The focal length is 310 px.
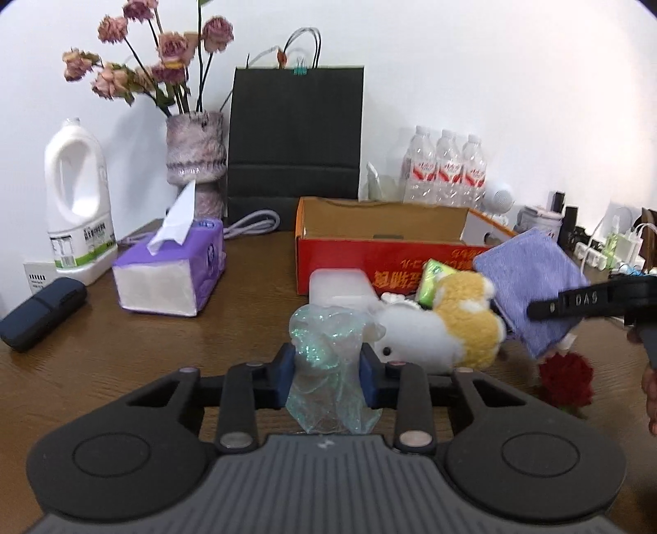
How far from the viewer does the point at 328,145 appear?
522 mm

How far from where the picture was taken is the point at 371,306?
0.821ft

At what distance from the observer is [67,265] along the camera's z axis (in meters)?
0.311

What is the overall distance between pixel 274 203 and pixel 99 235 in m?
0.319

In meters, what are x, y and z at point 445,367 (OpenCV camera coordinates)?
(0.091, 0.071, 0.219)

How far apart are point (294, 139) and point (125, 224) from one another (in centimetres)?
52.9

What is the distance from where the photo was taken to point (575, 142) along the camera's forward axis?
576mm

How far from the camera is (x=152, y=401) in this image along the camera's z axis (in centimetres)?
7.5

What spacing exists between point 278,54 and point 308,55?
0.268 feet

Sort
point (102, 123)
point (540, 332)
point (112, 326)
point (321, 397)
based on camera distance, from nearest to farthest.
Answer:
point (321, 397), point (540, 332), point (112, 326), point (102, 123)

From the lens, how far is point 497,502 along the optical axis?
37 millimetres

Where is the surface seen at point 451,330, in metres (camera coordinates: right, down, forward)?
(0.094, 0.041, 0.216)

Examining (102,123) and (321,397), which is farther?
(102,123)

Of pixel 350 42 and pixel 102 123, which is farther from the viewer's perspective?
pixel 102 123

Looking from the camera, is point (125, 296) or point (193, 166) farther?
point (193, 166)

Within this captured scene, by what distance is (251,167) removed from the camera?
21.11 inches

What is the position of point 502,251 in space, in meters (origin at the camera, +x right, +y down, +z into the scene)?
(0.166, -0.024, 0.258)

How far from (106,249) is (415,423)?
0.476 m

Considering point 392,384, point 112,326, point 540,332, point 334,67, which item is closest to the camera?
point 392,384

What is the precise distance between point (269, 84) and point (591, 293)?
0.572 meters

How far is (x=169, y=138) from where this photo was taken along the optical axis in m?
0.507

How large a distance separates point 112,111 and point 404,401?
89.5 cm

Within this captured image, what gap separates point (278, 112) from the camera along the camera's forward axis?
500 millimetres
